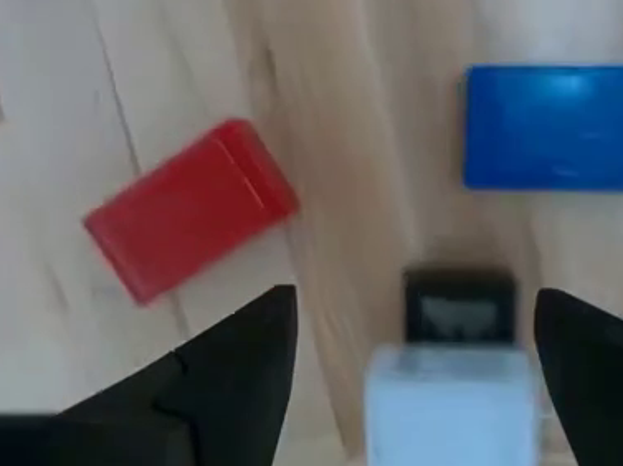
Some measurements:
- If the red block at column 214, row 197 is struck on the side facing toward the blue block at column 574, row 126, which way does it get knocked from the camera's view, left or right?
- left
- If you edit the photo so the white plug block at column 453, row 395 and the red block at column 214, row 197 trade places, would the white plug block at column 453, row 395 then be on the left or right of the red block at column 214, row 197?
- left
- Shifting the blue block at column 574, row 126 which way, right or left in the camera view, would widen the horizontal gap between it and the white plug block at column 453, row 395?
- right
